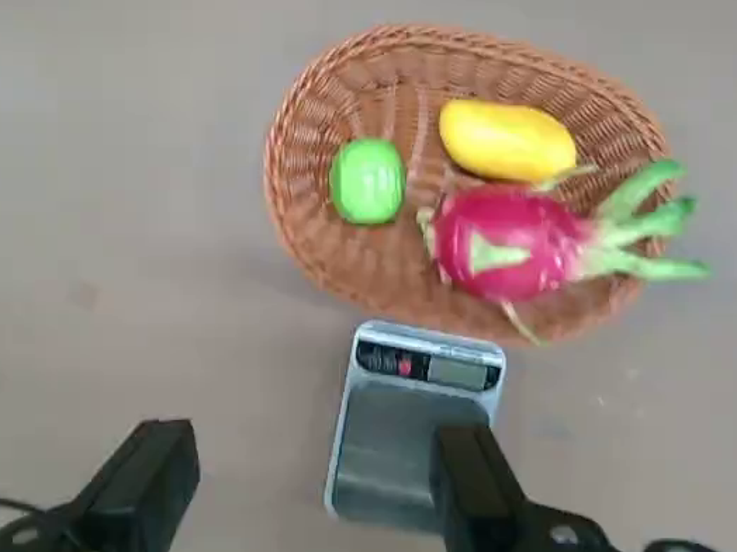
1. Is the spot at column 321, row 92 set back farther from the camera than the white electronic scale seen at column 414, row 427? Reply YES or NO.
NO
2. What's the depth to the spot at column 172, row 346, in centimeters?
55 centimeters
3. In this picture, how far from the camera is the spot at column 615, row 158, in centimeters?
48 centimeters
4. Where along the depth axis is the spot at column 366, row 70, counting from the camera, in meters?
0.47 meters
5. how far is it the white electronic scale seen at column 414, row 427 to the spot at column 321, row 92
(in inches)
13 inches
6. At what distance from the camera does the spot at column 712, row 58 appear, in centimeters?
50 centimeters
